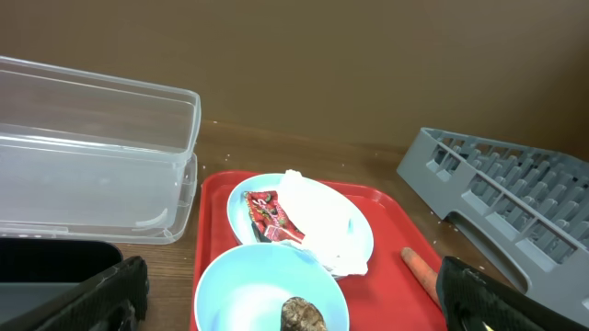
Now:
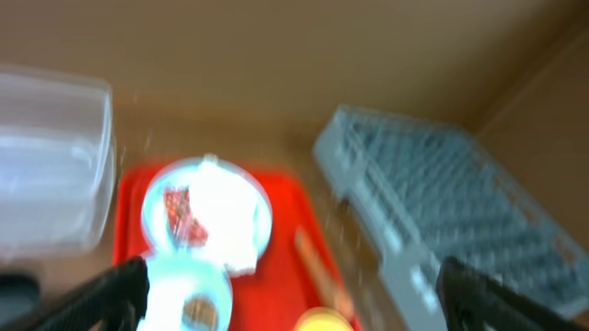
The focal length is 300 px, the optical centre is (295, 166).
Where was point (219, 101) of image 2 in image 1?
[295, 126]
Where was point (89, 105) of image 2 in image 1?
[180, 105]
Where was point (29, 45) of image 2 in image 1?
[132, 74]
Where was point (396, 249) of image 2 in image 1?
[547, 268]
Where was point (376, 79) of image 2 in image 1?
[460, 96]
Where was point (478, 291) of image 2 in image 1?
on the gripper
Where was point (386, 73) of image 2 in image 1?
[471, 88]
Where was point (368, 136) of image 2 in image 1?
[462, 153]
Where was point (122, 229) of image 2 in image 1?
[206, 225]
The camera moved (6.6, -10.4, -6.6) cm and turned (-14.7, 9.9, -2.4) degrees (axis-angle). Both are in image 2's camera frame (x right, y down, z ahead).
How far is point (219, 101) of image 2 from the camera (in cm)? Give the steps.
In image 1: (295, 126)
Lens distortion: small
Without the rotation = (295, 126) rotated by (14.7, -9.9, 2.4) degrees = (244, 40)
Parallax in y = 40 − 101 = -61 px
Pixels from centre = 40 − 166 = -126 px
Depth = (focal length × move down − pixels from centre × move ahead) ÷ parallax = (300 × (-10.4) − (-126) × (-6.6)) ÷ (-61) = (-3120 − 831.6) ÷ (-61) = -3951.6 ÷ (-61) = 64.8 cm
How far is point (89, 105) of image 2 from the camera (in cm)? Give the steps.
In image 1: (180, 105)
Lens distortion: small
Without the rotation = (180, 105) rotated by (14.7, -9.9, 2.4) degrees = (105, 1)
Parallax in y = 1 − 105 = -104 px
Pixels from centre = 1 − 166 = -165 px
Depth = (focal length × move down − pixels from centre × move ahead) ÷ parallax = (300 × (-10.4) − (-165) × (-6.6)) ÷ (-104) = (-3120 − 1089) ÷ (-104) = -4209 ÷ (-104) = 40.5 cm
